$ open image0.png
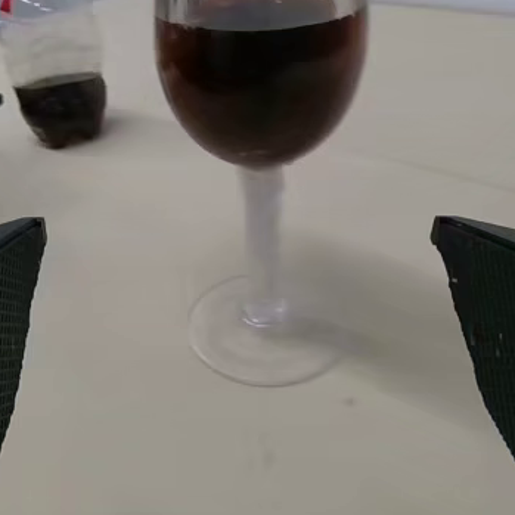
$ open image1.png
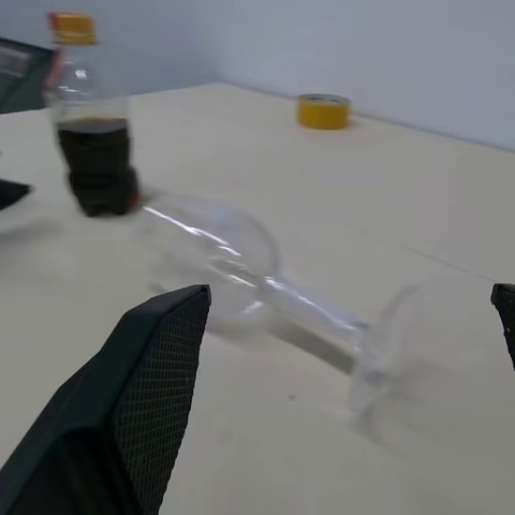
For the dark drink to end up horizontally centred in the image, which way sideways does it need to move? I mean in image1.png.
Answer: Right
